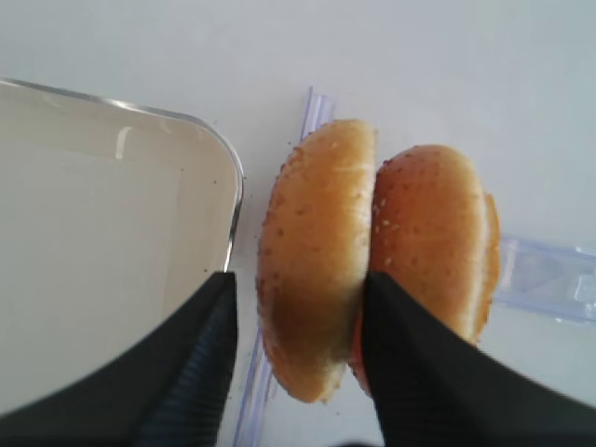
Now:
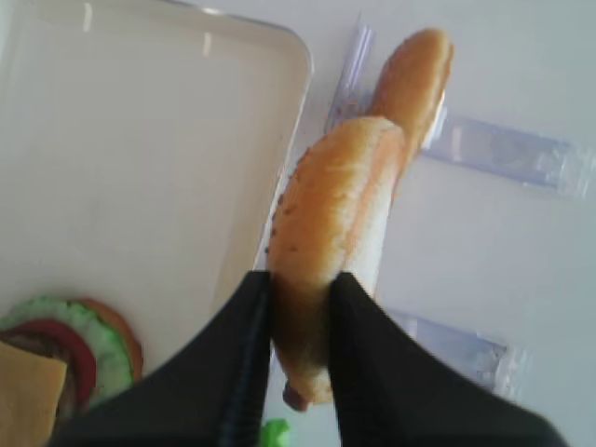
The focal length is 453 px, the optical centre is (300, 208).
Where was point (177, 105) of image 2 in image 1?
[41, 236]
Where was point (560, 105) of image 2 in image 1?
out of view
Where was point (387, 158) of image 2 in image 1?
moved
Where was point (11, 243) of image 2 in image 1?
out of view
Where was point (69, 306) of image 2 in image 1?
out of view
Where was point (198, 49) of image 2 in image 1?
[63, 149]
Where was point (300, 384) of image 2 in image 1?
moved
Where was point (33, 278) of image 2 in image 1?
out of view
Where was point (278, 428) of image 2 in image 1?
out of view
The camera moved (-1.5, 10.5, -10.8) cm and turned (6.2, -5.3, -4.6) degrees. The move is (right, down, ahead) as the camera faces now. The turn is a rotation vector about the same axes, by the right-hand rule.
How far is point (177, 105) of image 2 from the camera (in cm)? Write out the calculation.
In image 1: (41, 236)
Lens distortion: small
Without the rotation = (41, 236) rotated by (-6.2, 5.3, 4.6) degrees = (88, 265)
Disparity in y = 265 − 105 = 160 px
Pixels from centre = 265 − 208 = 57 px
Depth = (focal length × move down − pixels from centre × move ahead) ÷ disparity = (453 × 10.5 − 57 × (-10.8)) ÷ 160 = (4756.5 − (-615.6)) ÷ 160 = 5372.1 ÷ 160 = 33.6 cm
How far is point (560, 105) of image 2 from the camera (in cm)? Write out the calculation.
In image 1: out of view, so can't triangulate
Estimated depth ≈ 31.2 cm
